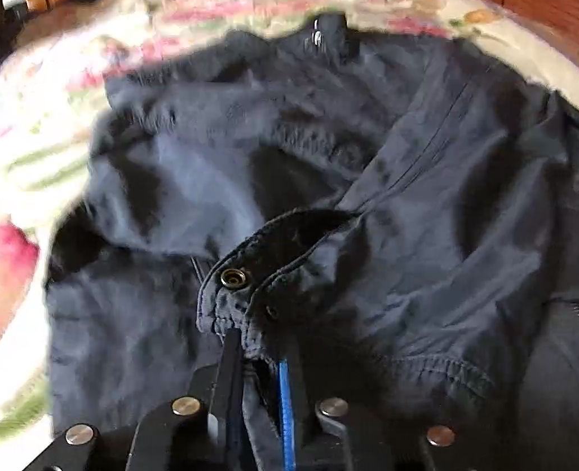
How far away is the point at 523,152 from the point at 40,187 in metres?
0.37

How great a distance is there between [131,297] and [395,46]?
0.40m

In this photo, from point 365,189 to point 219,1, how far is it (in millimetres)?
826

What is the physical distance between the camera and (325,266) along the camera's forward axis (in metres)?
0.15

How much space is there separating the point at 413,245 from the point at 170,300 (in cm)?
11.4

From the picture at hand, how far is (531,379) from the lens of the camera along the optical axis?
0.11m

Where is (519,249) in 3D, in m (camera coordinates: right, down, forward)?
(0.109, 0.005, 0.138)

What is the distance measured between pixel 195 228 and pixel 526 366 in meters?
0.17

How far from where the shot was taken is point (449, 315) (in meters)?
0.13

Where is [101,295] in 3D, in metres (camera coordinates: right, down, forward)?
(-0.093, 0.029, 0.153)

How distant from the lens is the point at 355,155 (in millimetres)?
212

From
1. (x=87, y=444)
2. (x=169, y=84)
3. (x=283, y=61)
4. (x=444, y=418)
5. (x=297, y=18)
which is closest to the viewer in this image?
(x=87, y=444)

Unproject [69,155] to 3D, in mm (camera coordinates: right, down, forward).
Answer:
(-201, -78, 270)

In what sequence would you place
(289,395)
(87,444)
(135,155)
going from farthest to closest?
(135,155) > (289,395) > (87,444)

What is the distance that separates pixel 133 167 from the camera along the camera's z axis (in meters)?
0.21

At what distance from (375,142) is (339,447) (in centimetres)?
20.3

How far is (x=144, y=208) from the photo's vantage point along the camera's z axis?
18.7 cm

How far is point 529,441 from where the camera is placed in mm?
98

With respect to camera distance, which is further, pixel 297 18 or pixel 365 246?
pixel 297 18

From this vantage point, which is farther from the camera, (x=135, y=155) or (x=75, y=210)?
(x=135, y=155)

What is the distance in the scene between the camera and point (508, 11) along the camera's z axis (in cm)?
51.1

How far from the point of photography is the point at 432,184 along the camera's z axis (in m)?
0.16

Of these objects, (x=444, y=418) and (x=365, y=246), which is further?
(x=365, y=246)
